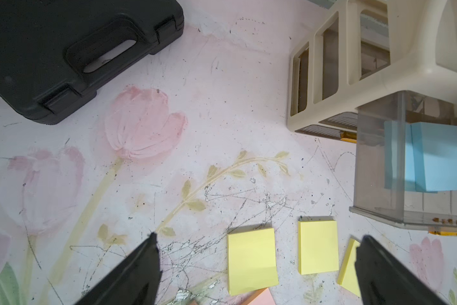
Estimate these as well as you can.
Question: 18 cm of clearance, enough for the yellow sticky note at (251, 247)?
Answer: yes

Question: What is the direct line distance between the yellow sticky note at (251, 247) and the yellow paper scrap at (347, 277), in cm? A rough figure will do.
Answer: 19 cm

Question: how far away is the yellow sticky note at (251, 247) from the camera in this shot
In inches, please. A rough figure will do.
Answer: 13 in

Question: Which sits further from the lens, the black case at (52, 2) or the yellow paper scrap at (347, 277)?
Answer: the yellow paper scrap

